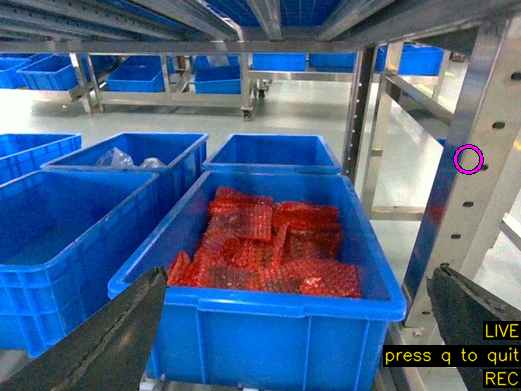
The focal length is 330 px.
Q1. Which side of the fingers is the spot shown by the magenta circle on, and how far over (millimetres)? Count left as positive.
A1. -215

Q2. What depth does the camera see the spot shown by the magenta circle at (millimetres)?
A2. 366

